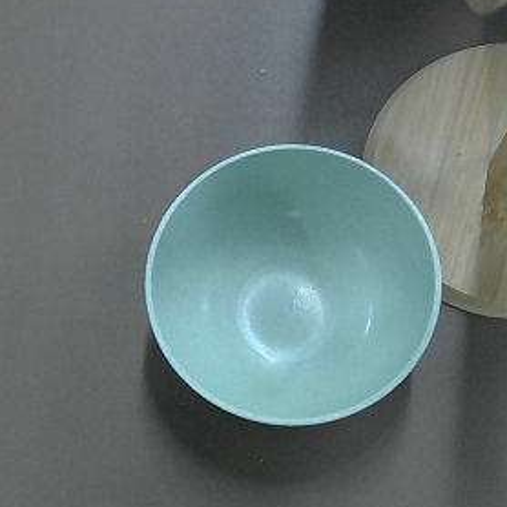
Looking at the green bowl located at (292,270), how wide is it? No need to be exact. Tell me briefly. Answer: Side to side, the width of the green bowl located at (292,270) is about 13 centimetres.
